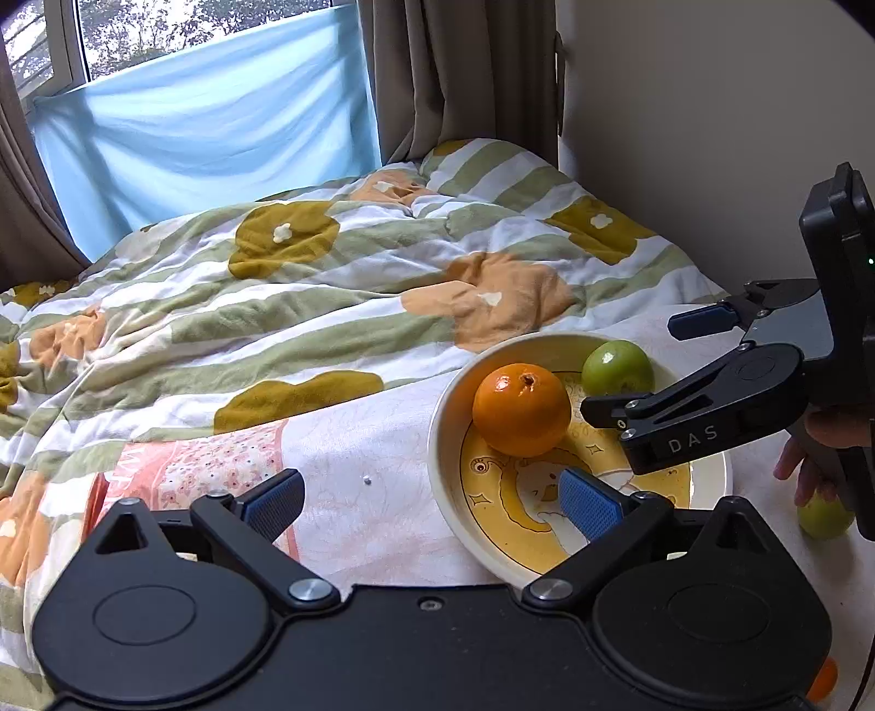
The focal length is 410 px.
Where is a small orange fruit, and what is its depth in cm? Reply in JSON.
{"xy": [520, 413], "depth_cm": 23.2}
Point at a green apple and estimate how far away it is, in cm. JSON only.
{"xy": [618, 366], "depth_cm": 24.9}
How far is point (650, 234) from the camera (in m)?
0.718
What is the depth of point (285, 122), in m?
1.083
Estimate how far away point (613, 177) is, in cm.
104.7
